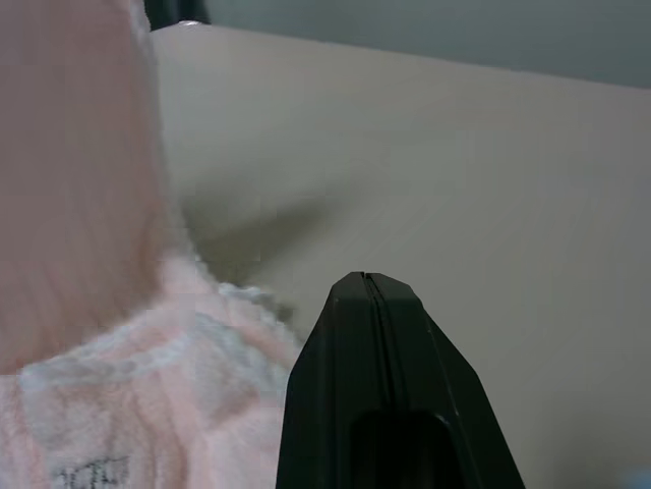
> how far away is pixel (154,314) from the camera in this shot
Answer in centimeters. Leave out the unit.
19.9
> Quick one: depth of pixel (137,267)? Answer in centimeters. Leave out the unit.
20.6
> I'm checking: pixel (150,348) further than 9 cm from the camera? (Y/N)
Y
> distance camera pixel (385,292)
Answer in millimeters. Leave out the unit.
79
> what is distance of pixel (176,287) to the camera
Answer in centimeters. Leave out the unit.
20.9
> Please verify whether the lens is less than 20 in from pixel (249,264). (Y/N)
Y
